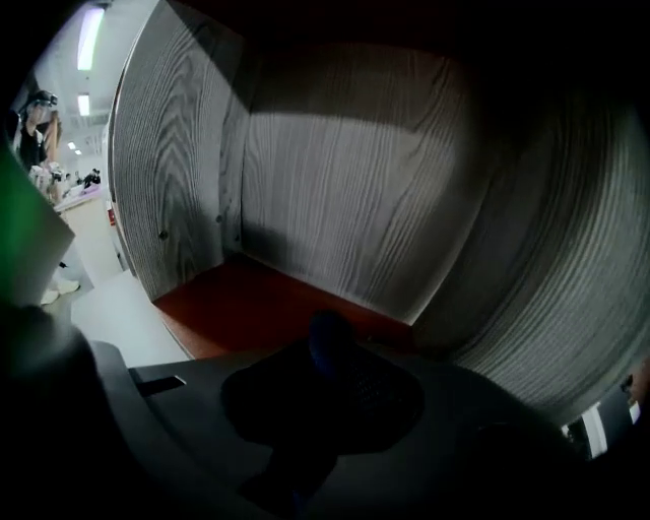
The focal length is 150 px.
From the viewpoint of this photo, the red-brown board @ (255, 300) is 146 mm away.
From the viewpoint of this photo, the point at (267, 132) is 128 mm away.
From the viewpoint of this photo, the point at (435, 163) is 96 mm away.
